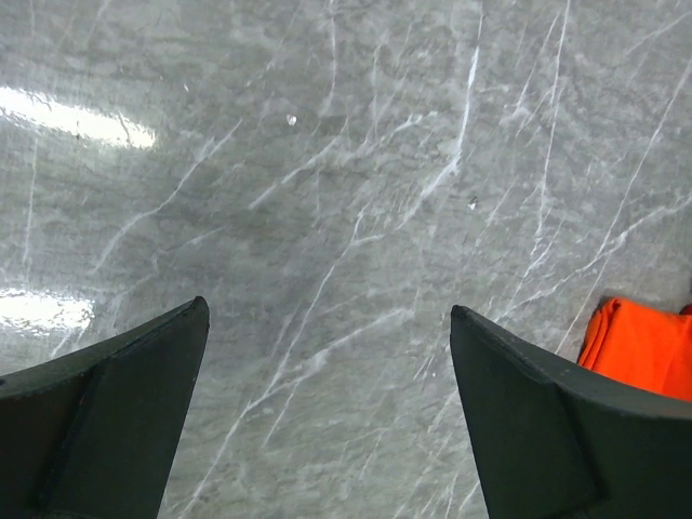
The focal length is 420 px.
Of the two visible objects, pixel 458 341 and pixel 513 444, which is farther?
pixel 458 341

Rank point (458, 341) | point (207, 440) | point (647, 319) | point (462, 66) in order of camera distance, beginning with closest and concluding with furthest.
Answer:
point (458, 341), point (207, 440), point (462, 66), point (647, 319)

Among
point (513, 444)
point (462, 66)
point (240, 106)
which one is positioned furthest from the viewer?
point (462, 66)

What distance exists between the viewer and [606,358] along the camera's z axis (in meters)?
0.470

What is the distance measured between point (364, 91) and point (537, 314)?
29.2cm

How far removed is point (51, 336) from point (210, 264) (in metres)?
0.101

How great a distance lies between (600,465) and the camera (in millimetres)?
62

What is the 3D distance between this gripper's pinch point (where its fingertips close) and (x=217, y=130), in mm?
174

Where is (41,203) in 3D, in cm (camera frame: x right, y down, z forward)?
(-17.0, -3.3, 23.6)

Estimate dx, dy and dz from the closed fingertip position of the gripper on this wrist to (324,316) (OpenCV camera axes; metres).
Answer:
(-0.009, 0.024, 0.181)

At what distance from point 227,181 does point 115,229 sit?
0.244ft

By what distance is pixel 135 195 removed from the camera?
25.6cm

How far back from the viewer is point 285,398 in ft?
1.081

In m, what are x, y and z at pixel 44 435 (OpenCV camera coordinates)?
(-0.050, 0.029, 0.070)

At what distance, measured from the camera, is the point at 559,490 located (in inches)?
2.94

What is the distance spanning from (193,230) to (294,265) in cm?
7.5

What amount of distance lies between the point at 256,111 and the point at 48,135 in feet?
0.391

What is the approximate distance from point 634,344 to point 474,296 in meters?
0.234

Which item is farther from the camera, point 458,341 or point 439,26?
point 439,26

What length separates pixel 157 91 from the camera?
25.0 cm

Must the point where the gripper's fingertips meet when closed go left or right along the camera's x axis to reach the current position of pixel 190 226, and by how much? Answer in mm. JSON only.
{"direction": "left", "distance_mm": 94}

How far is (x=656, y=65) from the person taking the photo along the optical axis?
446mm

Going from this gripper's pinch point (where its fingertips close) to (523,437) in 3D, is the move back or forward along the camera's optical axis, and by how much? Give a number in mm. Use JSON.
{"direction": "back", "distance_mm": 61}

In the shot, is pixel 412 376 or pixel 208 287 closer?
pixel 208 287

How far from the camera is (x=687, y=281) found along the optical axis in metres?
0.564

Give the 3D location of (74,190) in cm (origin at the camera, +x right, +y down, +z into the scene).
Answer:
(-15.6, -4.1, 24.1)

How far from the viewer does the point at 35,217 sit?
0.774 ft
